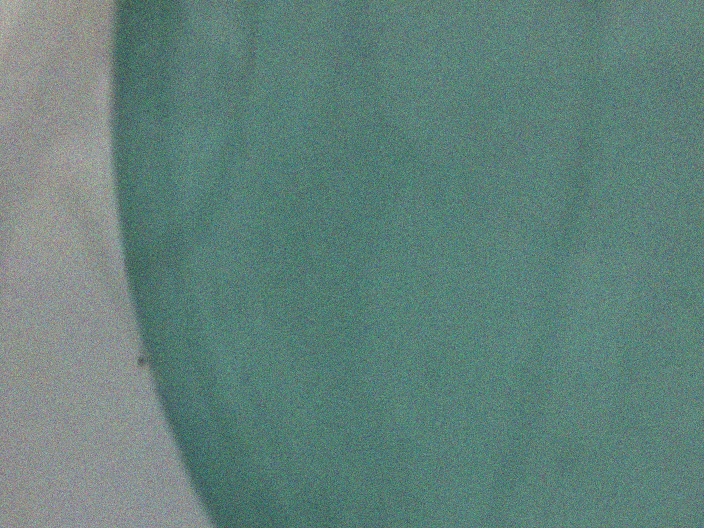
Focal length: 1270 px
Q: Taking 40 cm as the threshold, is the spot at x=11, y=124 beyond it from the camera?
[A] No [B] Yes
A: [B] Yes
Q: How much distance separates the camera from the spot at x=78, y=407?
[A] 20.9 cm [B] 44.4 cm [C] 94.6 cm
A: [B] 44.4 cm
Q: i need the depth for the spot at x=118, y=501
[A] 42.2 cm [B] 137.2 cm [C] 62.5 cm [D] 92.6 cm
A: [A] 42.2 cm
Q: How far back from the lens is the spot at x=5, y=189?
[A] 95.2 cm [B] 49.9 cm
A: [B] 49.9 cm
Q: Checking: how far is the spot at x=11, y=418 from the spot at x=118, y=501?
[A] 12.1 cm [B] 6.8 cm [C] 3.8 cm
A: [B] 6.8 cm
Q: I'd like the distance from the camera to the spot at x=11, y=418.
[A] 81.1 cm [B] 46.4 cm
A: [B] 46.4 cm
